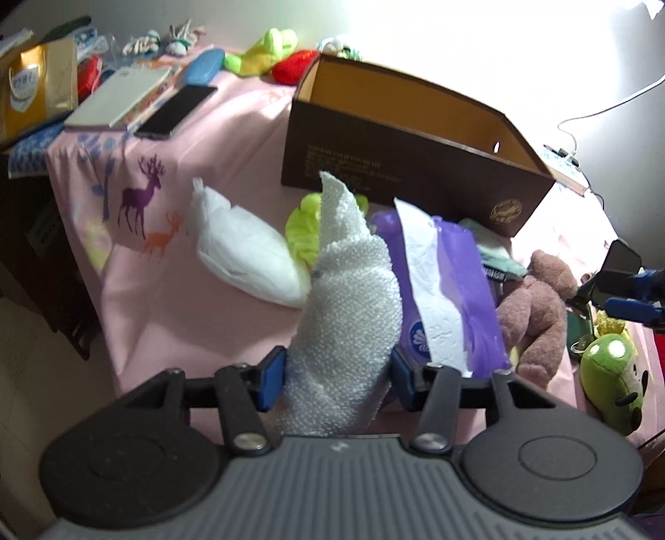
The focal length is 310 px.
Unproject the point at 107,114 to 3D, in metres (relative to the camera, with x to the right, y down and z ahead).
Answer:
(-0.431, -0.295, 0.383)

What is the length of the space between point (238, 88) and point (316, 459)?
2.063 feet

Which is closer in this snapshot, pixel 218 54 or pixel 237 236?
pixel 237 236

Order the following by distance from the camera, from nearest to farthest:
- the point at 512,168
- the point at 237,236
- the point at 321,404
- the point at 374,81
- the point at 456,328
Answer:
the point at 321,404, the point at 456,328, the point at 237,236, the point at 512,168, the point at 374,81

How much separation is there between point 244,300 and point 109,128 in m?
0.441

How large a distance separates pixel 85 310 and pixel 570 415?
1.240 metres

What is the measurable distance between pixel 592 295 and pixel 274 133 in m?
0.476

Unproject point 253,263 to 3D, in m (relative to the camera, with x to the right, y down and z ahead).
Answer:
(-0.065, -0.009, 0.217)

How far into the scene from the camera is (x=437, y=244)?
234 millimetres

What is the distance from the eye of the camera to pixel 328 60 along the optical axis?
38.1 cm

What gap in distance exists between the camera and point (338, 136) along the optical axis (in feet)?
0.918

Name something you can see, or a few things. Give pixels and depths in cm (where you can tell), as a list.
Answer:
- white plastic bag (245,253): 21.8 cm
- brown teddy bear (536,303): 27.0 cm
- purple tissue pack (448,290): 21.0 cm
- green plush toy (611,374)
- pink sheet (166,299): 23.6 cm
- brown cardboard box (399,166): 30.4 cm

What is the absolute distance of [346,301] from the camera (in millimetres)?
131

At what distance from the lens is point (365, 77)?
0.403 m

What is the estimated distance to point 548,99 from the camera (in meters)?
0.595

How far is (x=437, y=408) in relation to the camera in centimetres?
7.4

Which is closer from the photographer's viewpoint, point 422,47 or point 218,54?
point 218,54

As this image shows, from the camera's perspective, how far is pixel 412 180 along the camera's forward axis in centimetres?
31.8
